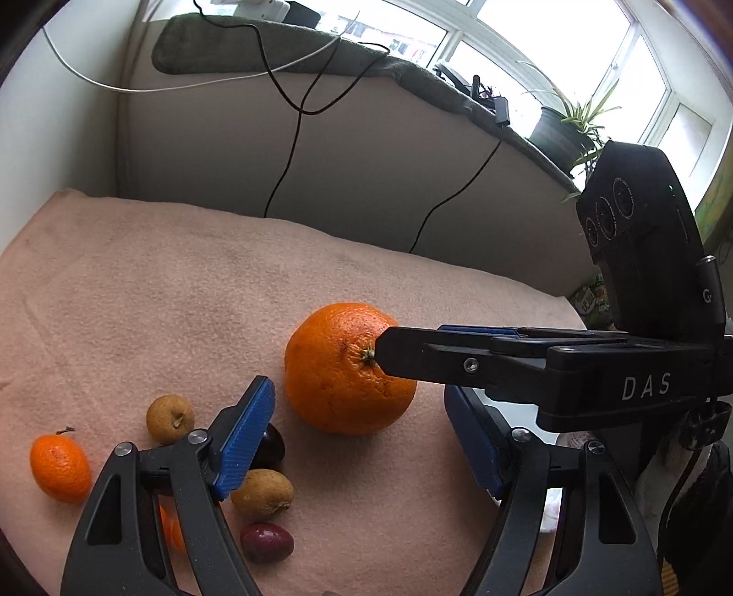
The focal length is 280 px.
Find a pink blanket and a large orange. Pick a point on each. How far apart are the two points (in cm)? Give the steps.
Pink blanket: pixel (161, 284), depth ~ 15.8 cm
Large orange: pixel (351, 369), depth ~ 12.3 cm
Difference in the image plane ~ 13.9 cm
Depth difference = 15.8 - 12.3 = 3.5 cm
Total distance = sqrt(difference in the image plane**2 + depth difference**2) = sqrt(13.9**2 + 3.5**2) = 14.3 cm
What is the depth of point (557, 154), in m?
0.41
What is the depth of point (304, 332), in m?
0.14
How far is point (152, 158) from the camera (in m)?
0.27
